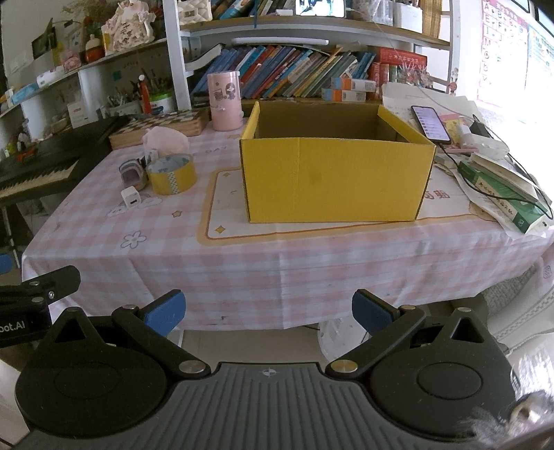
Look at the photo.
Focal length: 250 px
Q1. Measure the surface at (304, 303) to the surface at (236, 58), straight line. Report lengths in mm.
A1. 773 millimeters

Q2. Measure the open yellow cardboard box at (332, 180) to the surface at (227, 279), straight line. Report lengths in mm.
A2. 184 millimeters

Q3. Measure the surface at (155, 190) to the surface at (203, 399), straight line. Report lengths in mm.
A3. 438 millimeters

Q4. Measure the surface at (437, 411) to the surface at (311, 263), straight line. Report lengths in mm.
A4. 286 millimeters

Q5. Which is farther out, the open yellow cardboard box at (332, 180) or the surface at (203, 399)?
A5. the open yellow cardboard box at (332, 180)

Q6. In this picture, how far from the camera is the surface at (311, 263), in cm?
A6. 32.0 centimeters

